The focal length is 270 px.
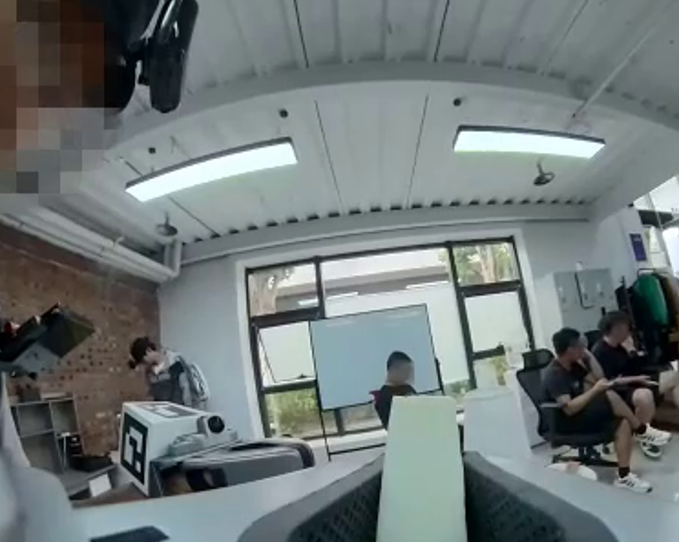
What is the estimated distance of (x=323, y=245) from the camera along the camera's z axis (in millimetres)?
3361

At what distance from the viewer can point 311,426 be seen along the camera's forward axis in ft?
10.146

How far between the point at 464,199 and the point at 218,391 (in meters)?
3.600

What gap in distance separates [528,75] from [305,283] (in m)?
3.021

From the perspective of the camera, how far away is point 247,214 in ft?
10.061

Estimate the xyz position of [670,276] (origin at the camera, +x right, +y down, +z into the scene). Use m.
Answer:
(4.371, -0.156, 2.038)

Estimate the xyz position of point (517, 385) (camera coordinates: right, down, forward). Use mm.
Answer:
(1720, 1130, 2181)

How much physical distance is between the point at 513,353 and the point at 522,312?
0.919 meters

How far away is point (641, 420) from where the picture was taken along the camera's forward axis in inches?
40.59

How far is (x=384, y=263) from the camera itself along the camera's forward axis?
11.321ft

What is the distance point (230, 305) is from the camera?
333.0 centimetres

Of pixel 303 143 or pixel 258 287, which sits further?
pixel 258 287

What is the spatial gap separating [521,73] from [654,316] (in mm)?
3364

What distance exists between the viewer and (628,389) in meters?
1.243

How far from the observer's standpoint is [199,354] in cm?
320.3

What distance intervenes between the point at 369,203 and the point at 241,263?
1.692 metres

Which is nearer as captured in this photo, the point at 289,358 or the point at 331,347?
the point at 331,347

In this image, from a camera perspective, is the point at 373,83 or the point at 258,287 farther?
the point at 258,287

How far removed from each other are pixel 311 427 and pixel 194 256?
2472 millimetres

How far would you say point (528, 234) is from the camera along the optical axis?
302.5 centimetres

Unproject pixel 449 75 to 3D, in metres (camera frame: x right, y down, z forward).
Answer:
(0.549, -1.158, 1.387)
